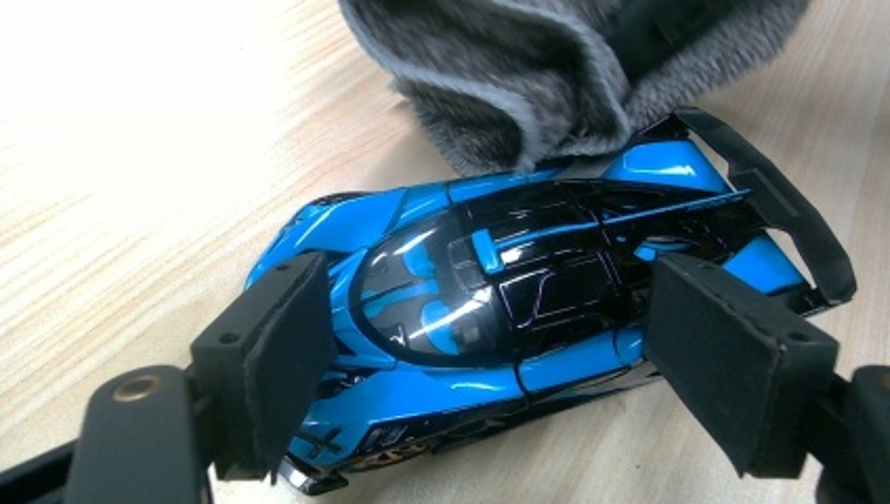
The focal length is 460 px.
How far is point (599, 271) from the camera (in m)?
0.103
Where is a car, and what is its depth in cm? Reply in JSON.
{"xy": [490, 267], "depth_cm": 10.1}
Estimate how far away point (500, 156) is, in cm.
14.4
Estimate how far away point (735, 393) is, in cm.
6.7
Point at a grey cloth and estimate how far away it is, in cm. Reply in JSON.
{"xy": [517, 89], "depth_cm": 12.4}
